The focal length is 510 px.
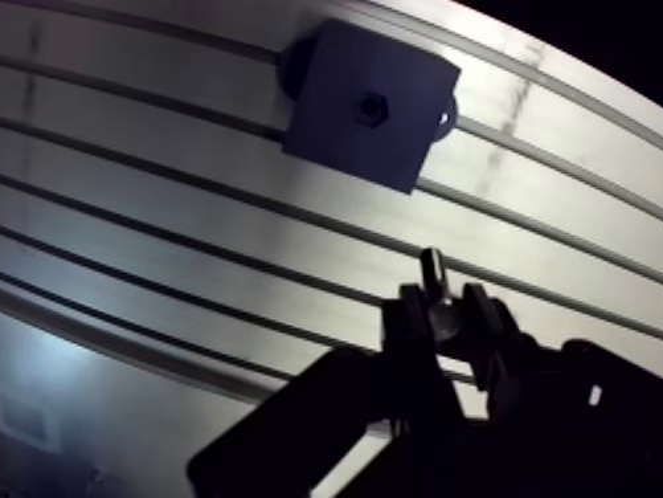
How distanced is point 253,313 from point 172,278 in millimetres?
71

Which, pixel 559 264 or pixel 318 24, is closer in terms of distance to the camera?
pixel 318 24

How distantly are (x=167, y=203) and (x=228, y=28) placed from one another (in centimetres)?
13.5

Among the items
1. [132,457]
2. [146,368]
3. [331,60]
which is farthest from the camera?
[132,457]

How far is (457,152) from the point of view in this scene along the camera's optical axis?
1.093ft

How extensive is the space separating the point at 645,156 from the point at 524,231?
0.366 ft

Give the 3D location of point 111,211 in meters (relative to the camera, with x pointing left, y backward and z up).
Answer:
(0.171, -0.368, 0.029)

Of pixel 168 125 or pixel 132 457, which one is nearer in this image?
pixel 168 125

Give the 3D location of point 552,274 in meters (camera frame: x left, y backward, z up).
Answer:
(-0.172, -0.371, -0.020)

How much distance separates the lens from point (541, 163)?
33.3cm

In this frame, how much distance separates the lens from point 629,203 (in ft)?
1.123

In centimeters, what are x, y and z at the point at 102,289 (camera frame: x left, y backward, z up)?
(19.6, -40.3, -3.4)

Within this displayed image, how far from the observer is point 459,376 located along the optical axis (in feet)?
1.379

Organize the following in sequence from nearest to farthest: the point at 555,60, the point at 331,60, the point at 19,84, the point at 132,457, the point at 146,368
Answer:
the point at 331,60
the point at 555,60
the point at 19,84
the point at 146,368
the point at 132,457

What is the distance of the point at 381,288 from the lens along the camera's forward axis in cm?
38.5

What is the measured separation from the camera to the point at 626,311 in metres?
0.382

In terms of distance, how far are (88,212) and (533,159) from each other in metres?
0.341

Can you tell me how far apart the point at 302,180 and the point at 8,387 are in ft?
1.312

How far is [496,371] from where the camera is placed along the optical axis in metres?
0.133

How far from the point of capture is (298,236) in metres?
0.369

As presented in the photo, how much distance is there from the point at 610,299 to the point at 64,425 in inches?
21.85

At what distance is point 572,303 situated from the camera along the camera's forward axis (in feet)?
1.271
